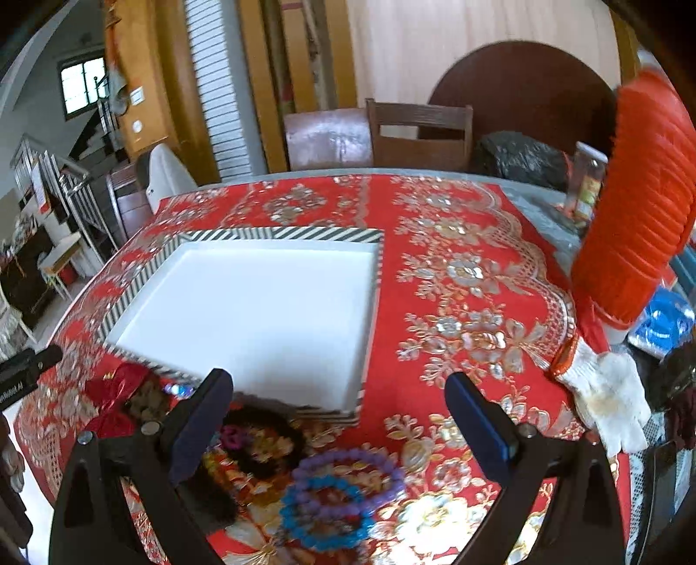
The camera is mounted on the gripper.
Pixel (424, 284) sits 29cm from the camera.
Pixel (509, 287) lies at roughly 27cm from the camera.
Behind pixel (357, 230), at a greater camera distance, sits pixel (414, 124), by 45cm.
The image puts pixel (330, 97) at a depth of 89cm.
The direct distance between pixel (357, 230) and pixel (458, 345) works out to 18cm.
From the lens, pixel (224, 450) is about 18cm away.
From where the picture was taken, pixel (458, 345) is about 23cm away.
